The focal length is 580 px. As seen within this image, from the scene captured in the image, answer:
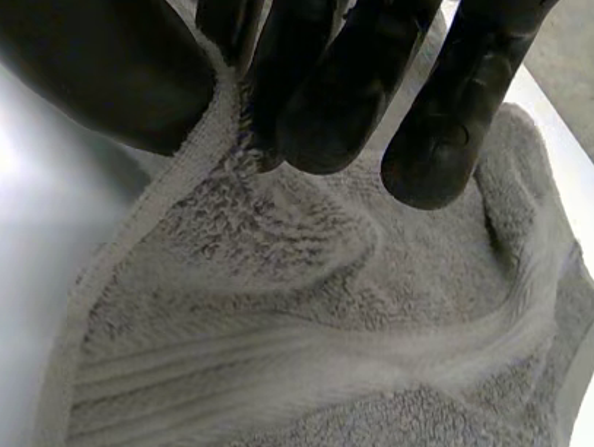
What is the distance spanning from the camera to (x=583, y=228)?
51.0 centimetres

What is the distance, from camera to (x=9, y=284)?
0.157 m

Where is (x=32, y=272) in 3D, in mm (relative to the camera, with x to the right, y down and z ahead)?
(-77, 14, 162)

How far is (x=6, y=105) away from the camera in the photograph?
0.605ft

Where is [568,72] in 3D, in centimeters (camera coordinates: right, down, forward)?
(31.3, -17.5, 68.8)

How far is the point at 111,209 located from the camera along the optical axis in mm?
189

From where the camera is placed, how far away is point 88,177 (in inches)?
7.44

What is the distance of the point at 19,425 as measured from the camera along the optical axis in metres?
0.141

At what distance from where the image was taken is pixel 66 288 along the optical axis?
0.542 ft

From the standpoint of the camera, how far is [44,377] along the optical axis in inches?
5.82

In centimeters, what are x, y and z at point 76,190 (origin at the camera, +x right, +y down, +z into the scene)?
(-7.3, -1.1, 18.4)

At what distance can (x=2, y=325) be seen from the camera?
0.493 ft

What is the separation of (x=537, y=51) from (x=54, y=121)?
0.666 m
